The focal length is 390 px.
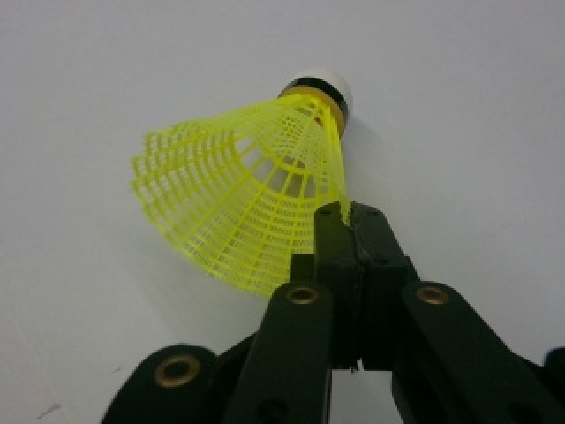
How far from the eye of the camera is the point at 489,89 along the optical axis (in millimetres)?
169

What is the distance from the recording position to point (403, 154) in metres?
0.152

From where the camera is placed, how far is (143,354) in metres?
0.119

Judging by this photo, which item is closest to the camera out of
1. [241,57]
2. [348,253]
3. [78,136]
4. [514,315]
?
[348,253]

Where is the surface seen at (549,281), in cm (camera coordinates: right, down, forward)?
(9.1, 2.4, 12.3)

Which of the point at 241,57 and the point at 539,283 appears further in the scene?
the point at 241,57

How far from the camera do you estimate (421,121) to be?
6.33 inches

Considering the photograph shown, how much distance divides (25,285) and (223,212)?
70 mm

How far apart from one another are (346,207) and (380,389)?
5.4 centimetres

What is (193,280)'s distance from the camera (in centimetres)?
12.6

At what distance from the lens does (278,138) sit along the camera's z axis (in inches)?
4.91

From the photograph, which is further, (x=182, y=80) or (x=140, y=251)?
(x=182, y=80)

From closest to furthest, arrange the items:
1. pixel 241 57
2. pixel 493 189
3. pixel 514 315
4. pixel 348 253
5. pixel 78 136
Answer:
pixel 348 253 → pixel 514 315 → pixel 493 189 → pixel 78 136 → pixel 241 57

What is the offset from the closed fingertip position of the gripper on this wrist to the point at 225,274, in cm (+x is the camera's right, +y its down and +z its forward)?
(-3.4, 1.1, 0.0)

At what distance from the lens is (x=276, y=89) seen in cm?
17.3

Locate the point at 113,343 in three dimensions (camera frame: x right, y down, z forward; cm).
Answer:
(-5.1, 4.0, 12.1)

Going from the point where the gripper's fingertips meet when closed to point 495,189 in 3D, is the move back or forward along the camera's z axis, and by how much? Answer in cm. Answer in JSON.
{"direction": "forward", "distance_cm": 3.1}

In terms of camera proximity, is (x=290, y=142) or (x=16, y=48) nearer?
(x=290, y=142)

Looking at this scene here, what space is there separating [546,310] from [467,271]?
0.090ft

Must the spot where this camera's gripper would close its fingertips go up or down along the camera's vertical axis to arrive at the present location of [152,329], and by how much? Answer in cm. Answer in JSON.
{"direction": "down", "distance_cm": 3.0}

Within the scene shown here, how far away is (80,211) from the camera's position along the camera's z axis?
0.476 ft

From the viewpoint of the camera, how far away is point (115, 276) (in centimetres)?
13.2

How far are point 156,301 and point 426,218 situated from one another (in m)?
0.097

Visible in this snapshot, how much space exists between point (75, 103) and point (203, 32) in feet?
0.228

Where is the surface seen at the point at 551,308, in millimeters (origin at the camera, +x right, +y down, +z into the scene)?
(89, 32, 119)

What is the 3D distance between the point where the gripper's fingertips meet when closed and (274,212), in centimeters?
2.5

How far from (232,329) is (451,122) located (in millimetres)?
122
